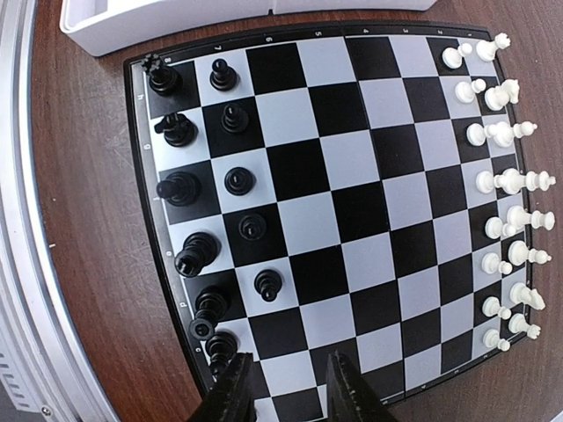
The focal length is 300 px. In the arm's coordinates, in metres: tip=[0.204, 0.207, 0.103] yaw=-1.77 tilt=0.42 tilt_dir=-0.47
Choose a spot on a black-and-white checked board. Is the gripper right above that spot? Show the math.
Black-and-white checked board: pixel (334, 193)
Spot straight below the gripper: (274, 301)
Gap right in the image ~ 0.035 m
Gap up in the image ~ 0.062 m
Image right, in the arm's axes = (cos(yaw), sin(yaw)) = (cos(-1.77), sin(-1.77)) = (-0.198, -0.980)
Image up, in the arm's axes = (-sin(yaw), cos(yaw)) = (0.980, -0.198)
Move = gap right * image right + gap up * image up = 0.035 * (-0.198, -0.980) + 0.062 * (0.980, -0.198) = (0.054, -0.047) m
Target = tip + move = (0.204, 0.207) + (0.054, -0.047) = (0.258, 0.160) m
Distance to move = sqrt(0.054**2 + (-0.047)**2) = 0.072 m
Lined up (within 0.02 m)? 0.072 >= 0.02, so no
